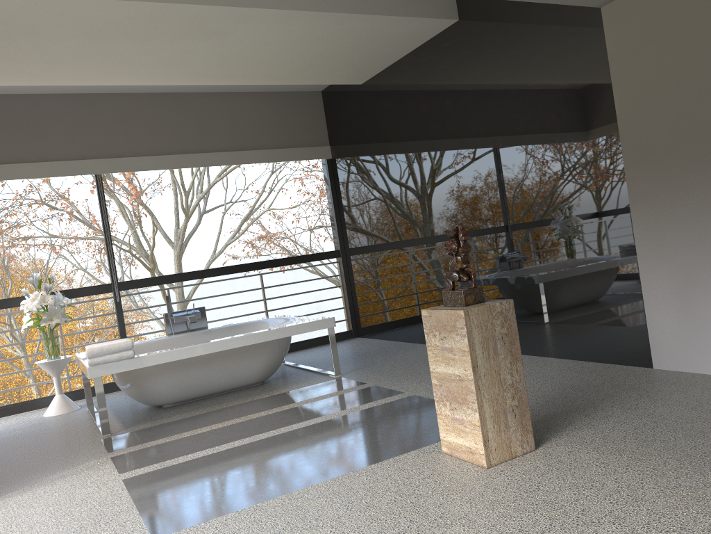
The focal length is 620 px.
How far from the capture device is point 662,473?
2.37 metres

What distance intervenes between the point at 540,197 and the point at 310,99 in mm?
3662

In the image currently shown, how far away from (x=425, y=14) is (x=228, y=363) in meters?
3.23

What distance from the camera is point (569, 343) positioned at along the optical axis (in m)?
4.51

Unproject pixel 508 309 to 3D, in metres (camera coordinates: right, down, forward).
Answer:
(0.69, 0.22, 2.78)

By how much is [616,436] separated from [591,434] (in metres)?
0.11

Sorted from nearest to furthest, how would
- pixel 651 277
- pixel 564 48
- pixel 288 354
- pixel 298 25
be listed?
1. pixel 651 277
2. pixel 564 48
3. pixel 298 25
4. pixel 288 354

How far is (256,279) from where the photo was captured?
339 inches

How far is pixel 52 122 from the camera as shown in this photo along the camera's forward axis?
601cm

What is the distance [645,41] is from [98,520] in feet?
12.8

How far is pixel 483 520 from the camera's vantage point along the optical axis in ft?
7.22

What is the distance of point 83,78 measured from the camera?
5.13 metres

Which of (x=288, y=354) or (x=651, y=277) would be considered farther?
(x=288, y=354)

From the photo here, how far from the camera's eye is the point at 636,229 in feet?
12.8

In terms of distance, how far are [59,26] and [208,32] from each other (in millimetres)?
1004

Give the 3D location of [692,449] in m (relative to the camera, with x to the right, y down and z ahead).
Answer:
(1.39, 0.78, 2.55)

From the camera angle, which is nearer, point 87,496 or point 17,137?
point 87,496

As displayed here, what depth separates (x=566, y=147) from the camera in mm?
4290

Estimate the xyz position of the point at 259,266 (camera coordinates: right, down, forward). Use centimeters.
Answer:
(-108, 7, 694)

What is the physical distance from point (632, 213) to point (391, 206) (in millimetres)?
2848

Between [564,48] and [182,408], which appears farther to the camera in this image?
[182,408]

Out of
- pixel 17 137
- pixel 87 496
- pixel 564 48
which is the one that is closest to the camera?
pixel 87 496

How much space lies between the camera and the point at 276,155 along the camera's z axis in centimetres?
708
